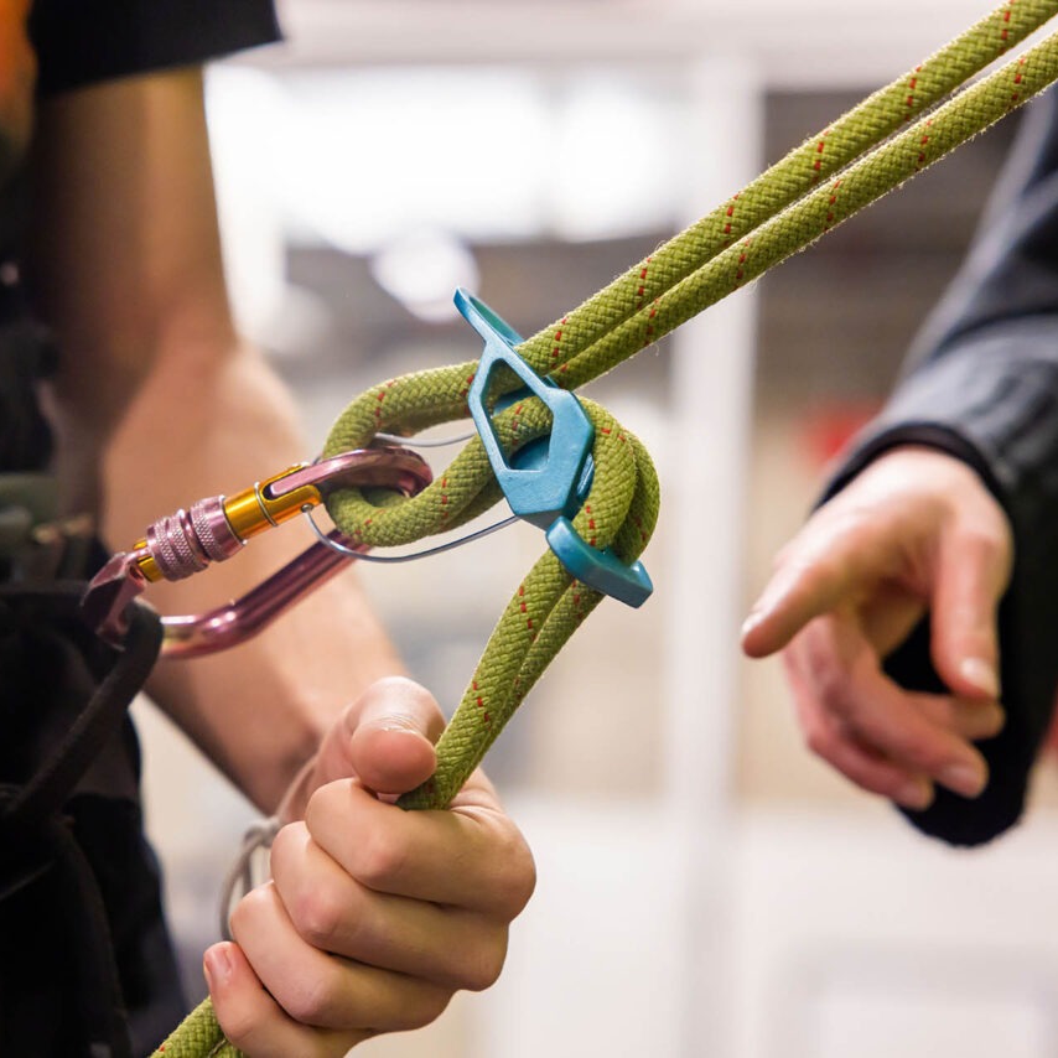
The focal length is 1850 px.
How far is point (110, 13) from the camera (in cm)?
65.5
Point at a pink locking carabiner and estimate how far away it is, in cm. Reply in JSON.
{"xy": [228, 538], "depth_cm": 52.4}
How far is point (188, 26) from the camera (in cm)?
66.4
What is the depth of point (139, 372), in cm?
69.3
